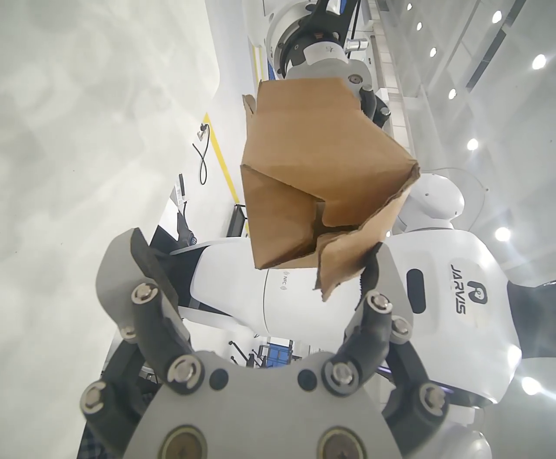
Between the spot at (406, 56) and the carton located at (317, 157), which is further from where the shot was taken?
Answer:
spot at (406, 56)
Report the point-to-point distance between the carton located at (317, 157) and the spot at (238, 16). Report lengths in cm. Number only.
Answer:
273.6
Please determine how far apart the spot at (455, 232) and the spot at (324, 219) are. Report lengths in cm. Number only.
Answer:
40.2
